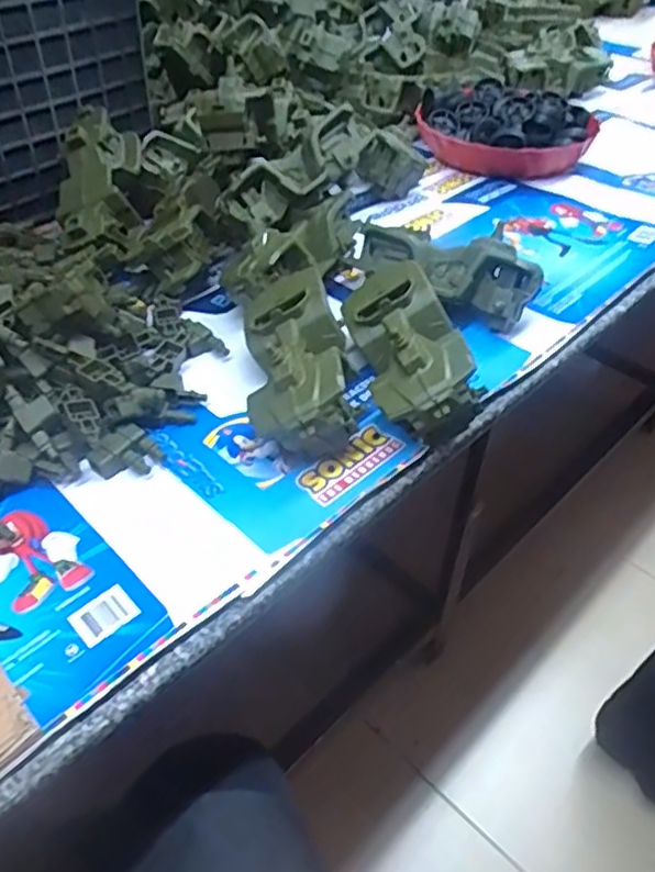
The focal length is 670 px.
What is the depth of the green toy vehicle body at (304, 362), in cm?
53.2
